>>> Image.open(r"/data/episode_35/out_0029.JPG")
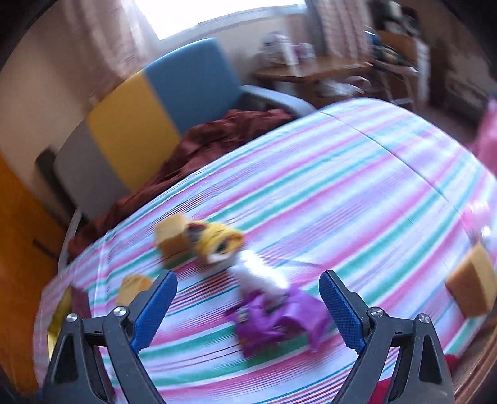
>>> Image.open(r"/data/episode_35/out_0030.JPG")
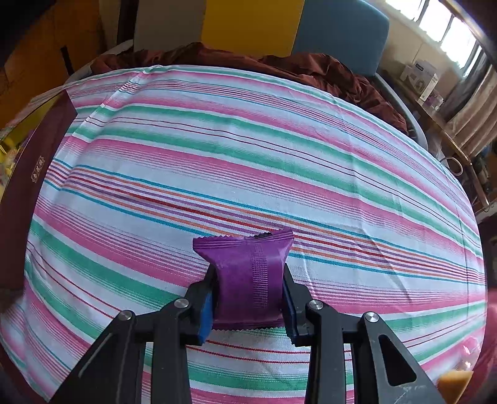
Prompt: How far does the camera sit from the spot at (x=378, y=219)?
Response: About 16.6cm

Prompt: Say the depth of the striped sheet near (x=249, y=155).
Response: About 17.2cm

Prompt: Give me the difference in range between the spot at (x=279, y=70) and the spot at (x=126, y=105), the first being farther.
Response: About 8.3cm

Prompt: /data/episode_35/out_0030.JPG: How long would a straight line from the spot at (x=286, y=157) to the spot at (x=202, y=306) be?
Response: About 15.4cm

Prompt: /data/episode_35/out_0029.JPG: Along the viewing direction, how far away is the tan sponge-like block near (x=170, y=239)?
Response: About 28.0cm

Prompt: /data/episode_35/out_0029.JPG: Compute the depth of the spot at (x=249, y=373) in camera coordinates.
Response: About 15.7cm

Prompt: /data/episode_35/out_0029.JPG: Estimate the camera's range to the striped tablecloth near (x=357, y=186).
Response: About 25.8cm

